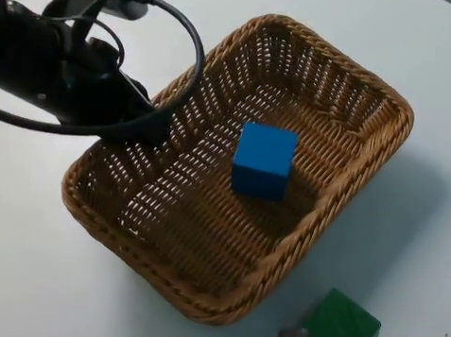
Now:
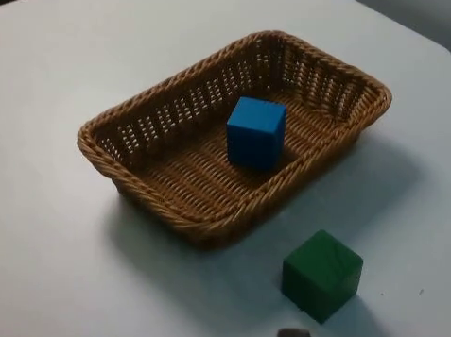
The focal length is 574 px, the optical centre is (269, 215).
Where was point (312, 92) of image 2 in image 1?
[320, 91]
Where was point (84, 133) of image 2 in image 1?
[69, 186]
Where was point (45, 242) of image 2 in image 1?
[44, 306]
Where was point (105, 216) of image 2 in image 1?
[103, 268]
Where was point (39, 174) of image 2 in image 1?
[29, 220]
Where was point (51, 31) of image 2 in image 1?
hidden
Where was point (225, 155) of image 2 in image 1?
[225, 181]
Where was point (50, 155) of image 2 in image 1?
[39, 195]
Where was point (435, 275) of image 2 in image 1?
out of view
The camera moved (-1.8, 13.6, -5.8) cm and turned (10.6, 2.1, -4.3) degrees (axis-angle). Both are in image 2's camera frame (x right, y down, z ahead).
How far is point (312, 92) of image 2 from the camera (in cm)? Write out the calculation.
Match in image 1: (320, 91)
Lens distortion: small
Corrected for the turn = (320, 91) rotated by (-10.6, -2.1, 4.3) degrees = (303, 202)
Disparity in y = 202 - 92 = 110 px
Pixels from centre = 202 - 215 = -13 px
Depth = (focal length × move down - pixels from centre × move ahead) / disparity = (574 × 13.6 - (-13) × (-5.8)) / 110 = (7806.4 - 75.4) / 110 = 7731 / 110 = 70.3 cm
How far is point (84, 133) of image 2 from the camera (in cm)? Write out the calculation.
Match in image 1: (69, 186)
Lens distortion: small
Corrected for the turn = (69, 186) rotated by (-10.6, -2.1, 4.3) degrees = (43, 277)
Disparity in y = 277 - 133 = 144 px
Pixels from centre = 277 - 215 = 62 px
Depth = (focal length × move down - pixels from centre × move ahead) / disparity = (574 × 13.6 - 62 × (-5.8)) / 144 = (7806.4 - (-359.6)) / 144 = 8166 / 144 = 56.7 cm
